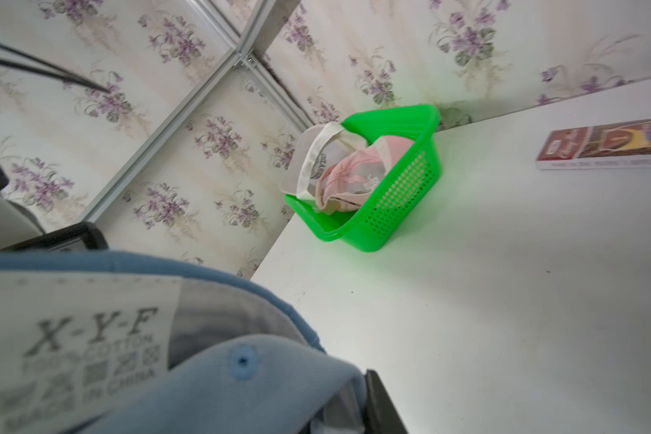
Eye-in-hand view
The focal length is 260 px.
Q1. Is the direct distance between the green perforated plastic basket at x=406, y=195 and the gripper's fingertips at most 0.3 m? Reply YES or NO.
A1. NO

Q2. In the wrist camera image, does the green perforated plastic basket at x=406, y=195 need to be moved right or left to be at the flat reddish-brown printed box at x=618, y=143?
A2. right

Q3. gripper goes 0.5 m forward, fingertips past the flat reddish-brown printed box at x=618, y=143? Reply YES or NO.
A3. YES

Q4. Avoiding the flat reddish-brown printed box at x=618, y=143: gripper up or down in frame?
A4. down

